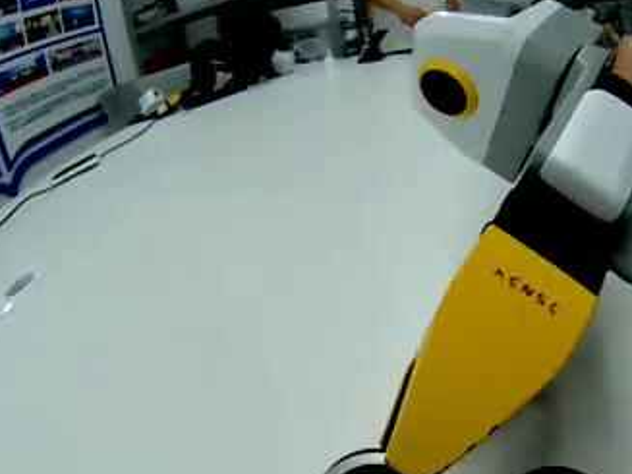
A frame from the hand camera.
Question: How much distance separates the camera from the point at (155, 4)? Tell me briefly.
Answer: Estimated at 2.279 m.

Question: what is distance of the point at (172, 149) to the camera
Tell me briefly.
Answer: Depth: 0.673 m.

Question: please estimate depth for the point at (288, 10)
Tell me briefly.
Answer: Depth: 3.167 m.

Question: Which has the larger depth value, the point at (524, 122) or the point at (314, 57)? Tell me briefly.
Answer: the point at (314, 57)

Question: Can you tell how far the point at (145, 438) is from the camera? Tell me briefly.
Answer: Approximately 0.168 m.

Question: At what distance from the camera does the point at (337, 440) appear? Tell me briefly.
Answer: About 0.150 m from the camera.

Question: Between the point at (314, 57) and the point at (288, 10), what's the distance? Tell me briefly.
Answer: 2.109 m

